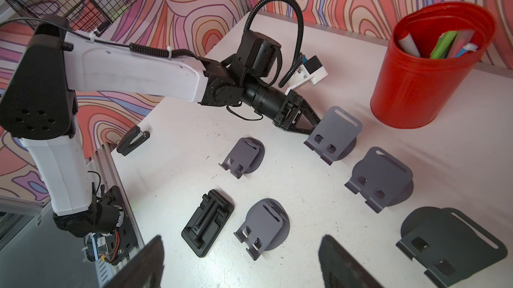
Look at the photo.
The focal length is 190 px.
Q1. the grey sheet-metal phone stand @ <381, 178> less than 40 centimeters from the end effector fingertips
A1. Yes.

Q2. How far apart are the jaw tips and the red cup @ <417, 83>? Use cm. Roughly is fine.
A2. 33 centimeters.

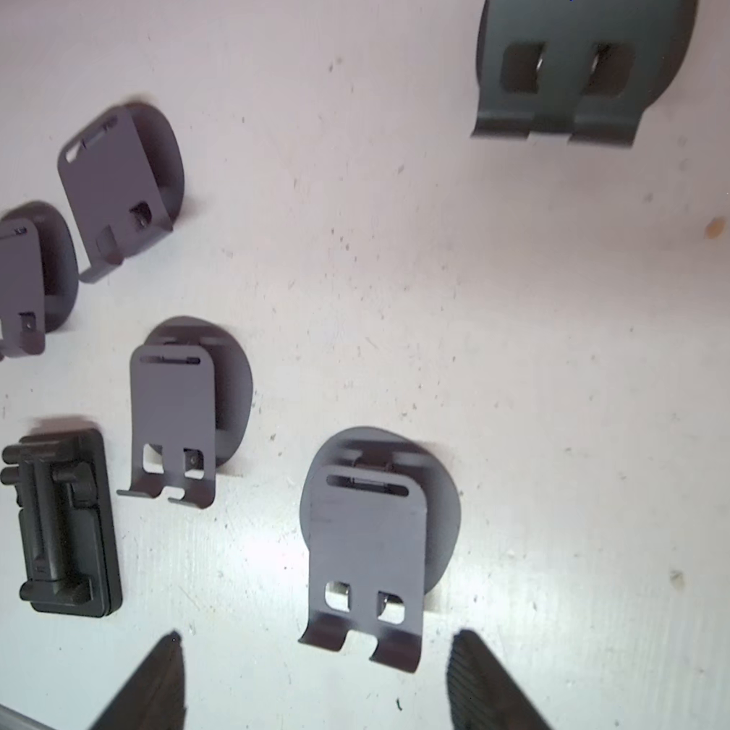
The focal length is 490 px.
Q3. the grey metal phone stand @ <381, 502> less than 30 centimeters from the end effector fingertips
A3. Yes.

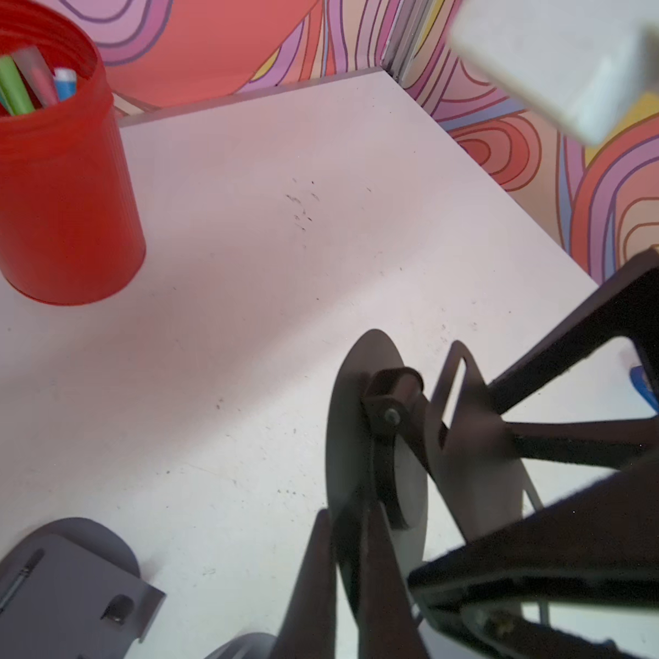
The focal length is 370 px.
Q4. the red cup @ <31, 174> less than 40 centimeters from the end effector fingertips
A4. Yes.

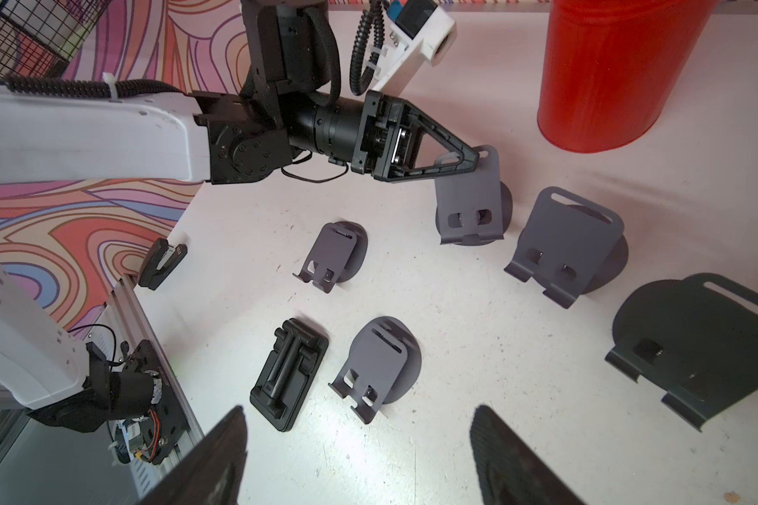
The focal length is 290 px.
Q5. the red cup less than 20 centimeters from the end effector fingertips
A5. No.

